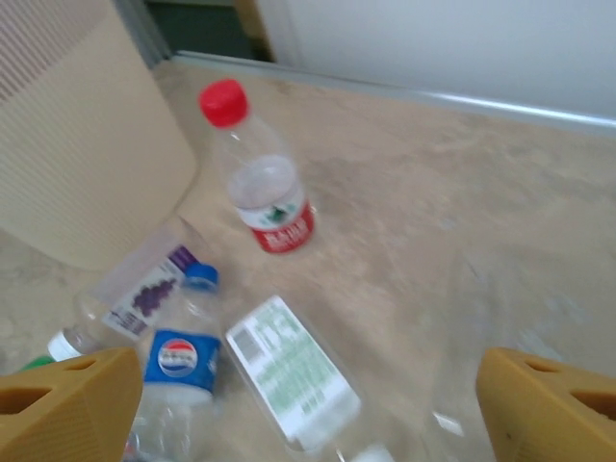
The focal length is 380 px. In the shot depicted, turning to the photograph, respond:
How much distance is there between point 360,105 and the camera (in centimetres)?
49.1

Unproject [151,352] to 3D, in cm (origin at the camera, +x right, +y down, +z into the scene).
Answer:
(-11.6, 9.3, 28.4)

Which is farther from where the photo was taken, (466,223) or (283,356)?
(466,223)

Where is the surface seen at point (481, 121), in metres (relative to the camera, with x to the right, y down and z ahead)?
(0.195, -0.119, 0.418)

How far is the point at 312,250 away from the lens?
1.229ft

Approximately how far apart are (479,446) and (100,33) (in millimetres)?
445

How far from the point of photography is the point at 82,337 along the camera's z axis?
12.79 inches

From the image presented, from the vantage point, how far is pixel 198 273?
1.121 ft

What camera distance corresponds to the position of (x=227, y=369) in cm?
32.3

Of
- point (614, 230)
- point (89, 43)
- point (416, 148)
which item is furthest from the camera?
point (416, 148)

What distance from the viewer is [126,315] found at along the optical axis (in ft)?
1.10

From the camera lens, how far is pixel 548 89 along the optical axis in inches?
17.91

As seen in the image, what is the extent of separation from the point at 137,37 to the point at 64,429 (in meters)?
0.80

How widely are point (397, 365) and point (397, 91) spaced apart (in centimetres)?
36.3

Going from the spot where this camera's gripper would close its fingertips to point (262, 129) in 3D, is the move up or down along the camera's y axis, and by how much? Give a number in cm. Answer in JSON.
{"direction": "up", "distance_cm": 10.6}

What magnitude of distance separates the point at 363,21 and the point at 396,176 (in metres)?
0.28

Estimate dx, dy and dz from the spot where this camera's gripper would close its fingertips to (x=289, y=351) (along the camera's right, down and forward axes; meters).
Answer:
(-0.013, 0.056, 0.181)

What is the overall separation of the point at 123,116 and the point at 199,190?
125 millimetres

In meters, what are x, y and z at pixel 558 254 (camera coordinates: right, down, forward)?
(0.207, 0.021, 0.308)

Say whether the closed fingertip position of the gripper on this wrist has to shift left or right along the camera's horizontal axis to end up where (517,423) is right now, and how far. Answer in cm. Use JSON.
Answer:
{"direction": "right", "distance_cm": 4.3}

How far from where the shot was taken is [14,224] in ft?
1.19

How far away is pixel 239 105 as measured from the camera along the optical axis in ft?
0.82

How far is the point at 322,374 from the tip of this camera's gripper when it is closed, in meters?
0.18

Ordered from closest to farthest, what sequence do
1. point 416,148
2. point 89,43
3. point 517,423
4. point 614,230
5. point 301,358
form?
1. point 517,423
2. point 301,358
3. point 614,230
4. point 89,43
5. point 416,148

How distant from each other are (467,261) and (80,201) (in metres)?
0.37

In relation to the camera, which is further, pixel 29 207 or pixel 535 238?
pixel 29 207
